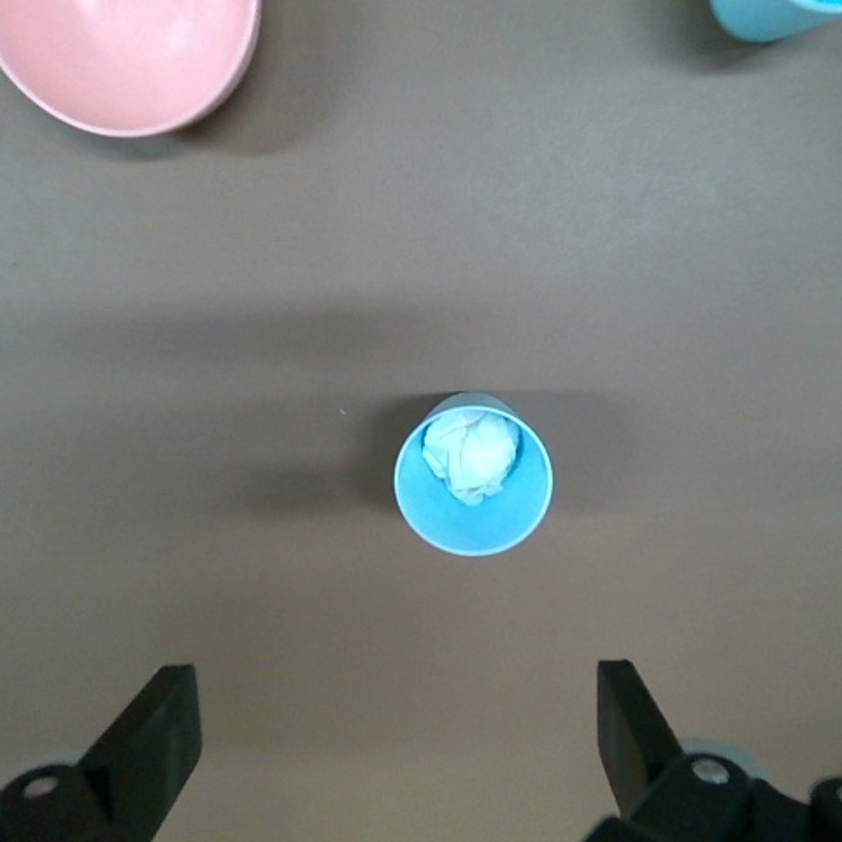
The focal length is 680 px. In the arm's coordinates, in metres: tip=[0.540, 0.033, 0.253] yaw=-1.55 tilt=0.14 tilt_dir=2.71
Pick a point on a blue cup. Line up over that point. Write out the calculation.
Blue cup: at (458, 527)
Going straight down, the gripper lands at: (444, 437)
Gap right in the picture ≈ 0.009 m
Gap up in the picture ≈ -0.043 m
Picture right, in the arm's axes = (cos(yaw), sin(yaw)) = (cos(-1.55), sin(-1.55)) = (0.021, -1.000)
Picture up, in the arm's axes = (-sin(yaw), cos(yaw)) = (1.000, 0.021)
Move = gap right × picture right + gap up × picture up = 0.009 × (0.021, -1.000) + (-0.043) × (1.000, 0.021) = (-0.043, -0.010) m
Goal = tip + move = (0.540, 0.033) + (-0.043, -0.010) = (0.497, 0.023) m
Length of the move = √((-0.043)² + (-0.010)²) = 0.044 m
Lined up before moving (within 0.02 m)? 0.044 ≥ 0.02, so no
